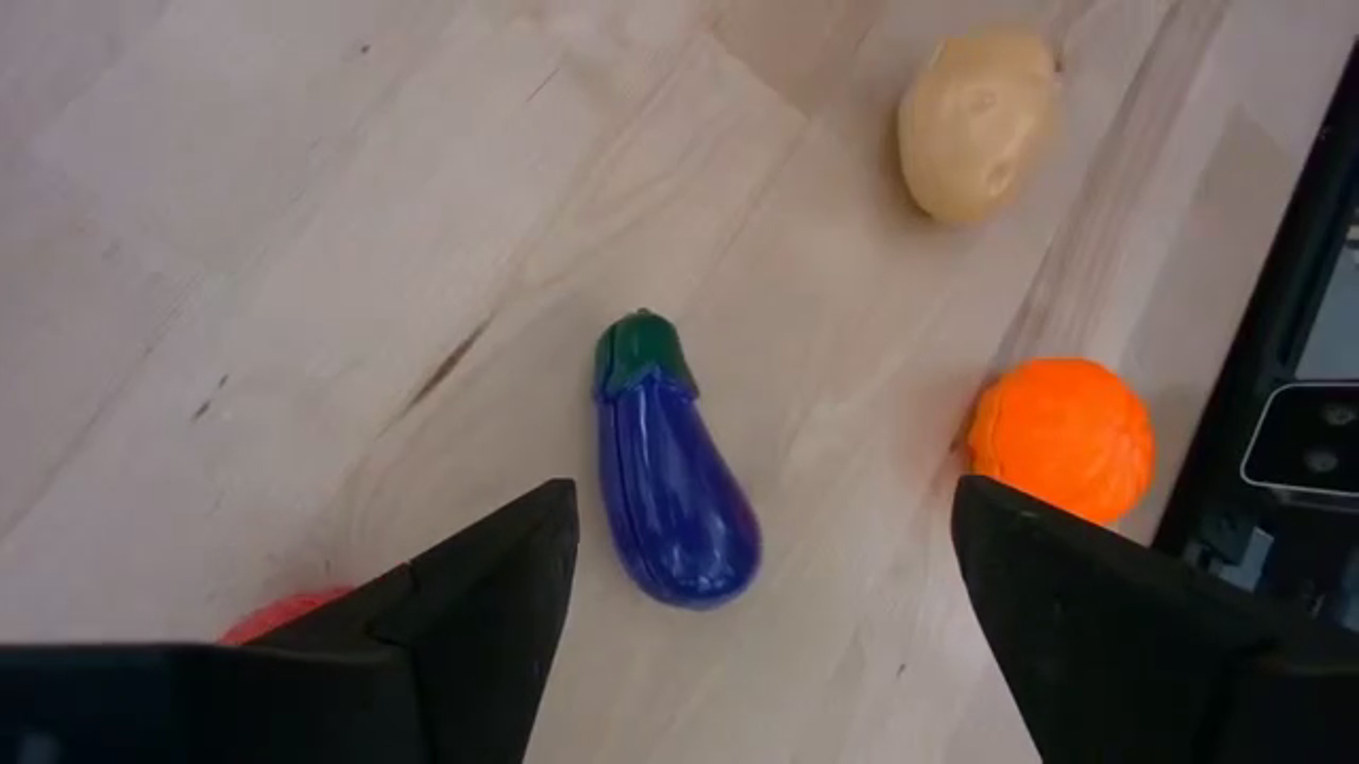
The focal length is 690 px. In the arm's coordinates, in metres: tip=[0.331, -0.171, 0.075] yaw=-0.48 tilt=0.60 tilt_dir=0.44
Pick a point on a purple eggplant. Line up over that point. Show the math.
Purple eggplant: pixel (669, 478)
Spot straight below the gripper: (659, 499)
Offset right in the image ≈ 0.003 m
Offset up in the image ≈ 0.004 m
Image right, in the arm's axes = (cos(yaw), sin(yaw)) = (cos(-0.48), sin(-0.48)) = (0.887, -0.462)
Image up, in the arm's axes = (-sin(yaw), cos(yaw)) = (0.462, 0.887)
Move = offset right · image right + offset up · image up = 0.003 · (0.887, -0.462) + 0.004 · (0.462, 0.887) = (0.005, 0.002) m
New position = tip + move = (0.331, -0.171) + (0.005, 0.002) = (0.336, -0.169) m
Distance to move = √(0.005² + 0.002²) = 0.005 m
Lined up already (within 0.02 m)? 0.005 < 0.02, so yes
